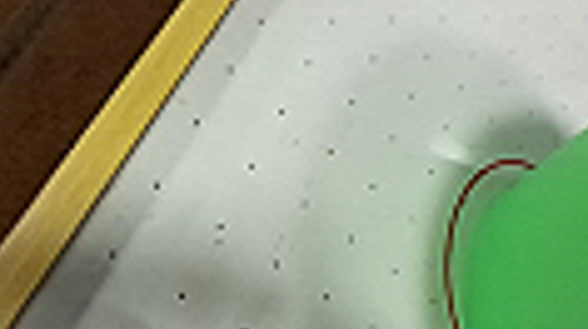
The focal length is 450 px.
What distance is there between the point at 525,107 and the point at 97,57?
Options: 39 cm | 86 cm
Answer:
86 cm
Checking: how far is the point at 2,32 from the point at 351,296?
Options: 158 cm | 276 cm | 90 cm
Answer:
90 cm
Say how far the point at 37,117 is from the point at 17,107.
Options: 4 cm | 2 cm
Answer:
4 cm
When you look at this photo, can you tell me which of the two, the point at 321,47 or the point at 97,57, is positioned farther away from the camera that took it?
Options: the point at 97,57 | the point at 321,47
Answer:
the point at 97,57
How far back is the point at 525,107 relative to the point at 351,296, as seen by the camera?
Options: 2 cm | 8 cm | 1 cm | 4 cm
Answer:
8 cm
Give the depth of the point at 2,32 relative to the camera.
Options: 81 cm | 132 cm
Answer:
81 cm
the depth at the point at 17,107?
Options: 81 cm | 49 cm
Answer:
81 cm
Work out how far the point at 37,117 is from the camera's viewpoint.
Options: 263 cm | 147 cm | 46 cm | 82 cm
Answer:
82 cm
